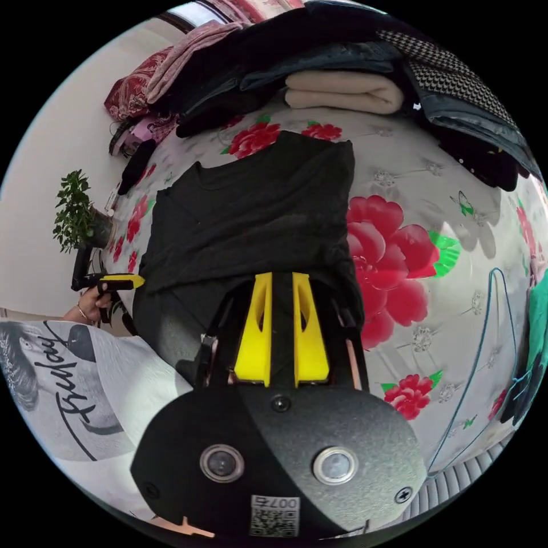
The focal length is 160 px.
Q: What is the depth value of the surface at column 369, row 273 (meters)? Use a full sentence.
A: The surface at column 369, row 273 appears at a camera distance of 0.171 m.
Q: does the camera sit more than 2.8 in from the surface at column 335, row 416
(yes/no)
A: no
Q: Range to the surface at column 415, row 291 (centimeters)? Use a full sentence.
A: The surface at column 415, row 291 lies at roughly 14.7 cm from the camera.
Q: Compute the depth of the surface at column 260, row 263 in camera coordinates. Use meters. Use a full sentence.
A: Seen from the camera, the surface at column 260, row 263 lies at a depth of 0.205 m.
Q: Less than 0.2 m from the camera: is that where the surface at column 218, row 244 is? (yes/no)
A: no
